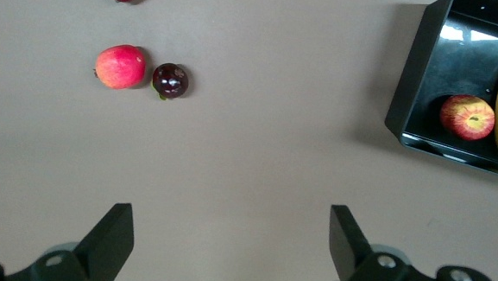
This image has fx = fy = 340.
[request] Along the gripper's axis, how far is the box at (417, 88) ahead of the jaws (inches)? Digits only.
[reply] 13.1
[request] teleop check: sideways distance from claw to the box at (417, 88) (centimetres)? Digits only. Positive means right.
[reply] 25.3
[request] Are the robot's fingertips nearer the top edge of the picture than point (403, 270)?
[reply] yes
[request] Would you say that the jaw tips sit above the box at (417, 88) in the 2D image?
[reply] no
